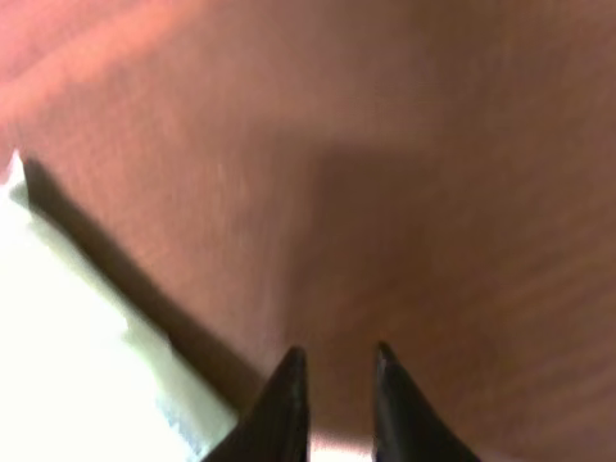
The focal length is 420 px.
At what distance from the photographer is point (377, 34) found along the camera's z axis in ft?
0.359

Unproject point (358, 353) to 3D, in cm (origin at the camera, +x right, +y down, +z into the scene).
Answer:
(1.3, 3.2, 10.8)

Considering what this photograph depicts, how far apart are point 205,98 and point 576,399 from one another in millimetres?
125

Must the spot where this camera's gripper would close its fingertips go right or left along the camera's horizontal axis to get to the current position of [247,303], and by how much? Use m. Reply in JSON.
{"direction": "left", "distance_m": 0.022}

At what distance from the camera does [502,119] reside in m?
0.100

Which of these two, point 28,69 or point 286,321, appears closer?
point 286,321

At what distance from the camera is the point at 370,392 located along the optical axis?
0.107 m

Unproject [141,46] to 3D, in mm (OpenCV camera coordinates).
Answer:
(-51, -57, 131)

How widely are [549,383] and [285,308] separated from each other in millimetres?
68

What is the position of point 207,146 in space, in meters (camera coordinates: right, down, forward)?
(-0.029, -0.025, 0.123)

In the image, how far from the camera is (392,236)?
0.351 ft

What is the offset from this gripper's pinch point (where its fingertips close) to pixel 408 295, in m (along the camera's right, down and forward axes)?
(0.020, -0.018, 0.010)

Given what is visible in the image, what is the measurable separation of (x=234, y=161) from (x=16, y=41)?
0.303 ft

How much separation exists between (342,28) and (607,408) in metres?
0.115

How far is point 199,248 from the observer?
123mm

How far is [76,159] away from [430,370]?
12.4cm

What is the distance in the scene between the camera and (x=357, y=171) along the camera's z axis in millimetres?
110

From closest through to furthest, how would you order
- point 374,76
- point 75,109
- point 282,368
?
1. point 282,368
2. point 374,76
3. point 75,109

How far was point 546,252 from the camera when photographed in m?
0.096

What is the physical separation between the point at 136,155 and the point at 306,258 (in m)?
0.062

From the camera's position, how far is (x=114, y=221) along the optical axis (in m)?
0.132

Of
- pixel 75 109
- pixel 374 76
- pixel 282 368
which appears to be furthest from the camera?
pixel 75 109

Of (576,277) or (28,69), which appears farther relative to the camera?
(28,69)

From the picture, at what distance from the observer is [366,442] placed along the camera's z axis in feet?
0.352

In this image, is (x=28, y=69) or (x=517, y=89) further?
(x=28, y=69)

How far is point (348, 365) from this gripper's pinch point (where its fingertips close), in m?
0.015

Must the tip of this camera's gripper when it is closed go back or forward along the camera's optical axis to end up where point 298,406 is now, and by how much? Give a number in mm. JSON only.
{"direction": "back", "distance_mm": 27}
